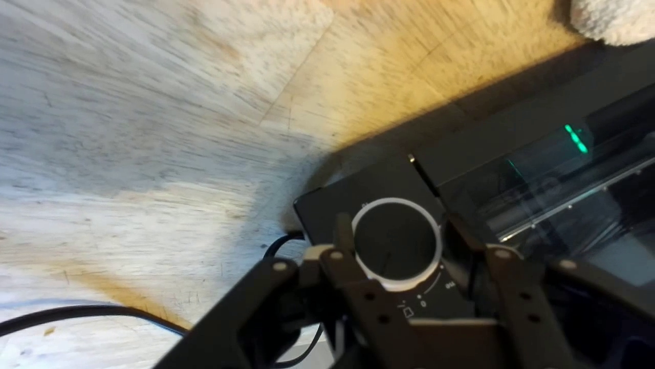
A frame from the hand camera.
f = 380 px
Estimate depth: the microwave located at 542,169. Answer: 22.0 cm
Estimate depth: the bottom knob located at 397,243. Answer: 17.6 cm
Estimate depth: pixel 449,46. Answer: 20.9 cm
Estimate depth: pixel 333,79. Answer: 19.2 cm
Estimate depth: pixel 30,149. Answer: 15.3 cm
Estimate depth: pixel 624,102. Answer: 22.4 cm
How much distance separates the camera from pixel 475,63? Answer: 22.9 cm
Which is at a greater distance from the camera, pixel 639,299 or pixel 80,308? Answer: pixel 80,308
